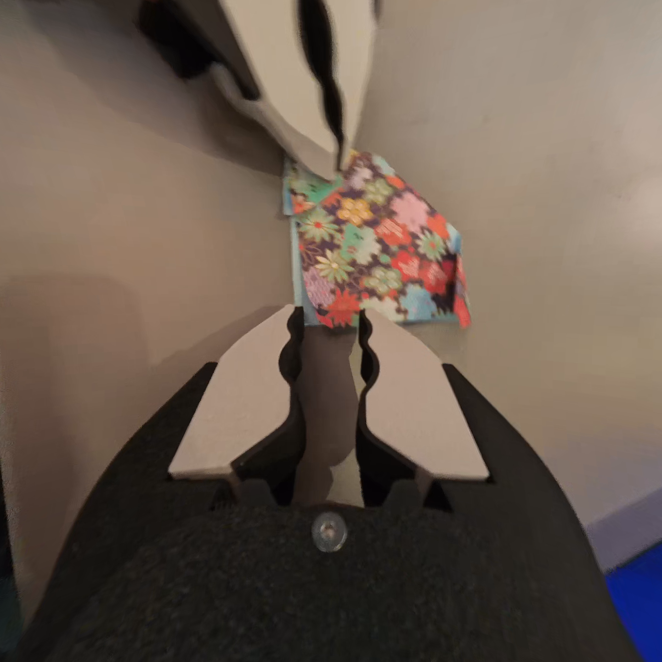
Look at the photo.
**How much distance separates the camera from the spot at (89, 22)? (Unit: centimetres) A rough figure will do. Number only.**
14

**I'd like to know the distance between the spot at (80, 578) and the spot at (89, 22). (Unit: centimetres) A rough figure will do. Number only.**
22

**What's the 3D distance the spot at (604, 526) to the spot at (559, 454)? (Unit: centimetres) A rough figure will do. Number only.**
6

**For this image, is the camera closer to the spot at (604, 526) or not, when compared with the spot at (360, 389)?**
no

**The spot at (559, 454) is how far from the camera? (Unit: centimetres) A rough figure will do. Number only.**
18

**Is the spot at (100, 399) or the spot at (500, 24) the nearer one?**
spot at (100, 399)

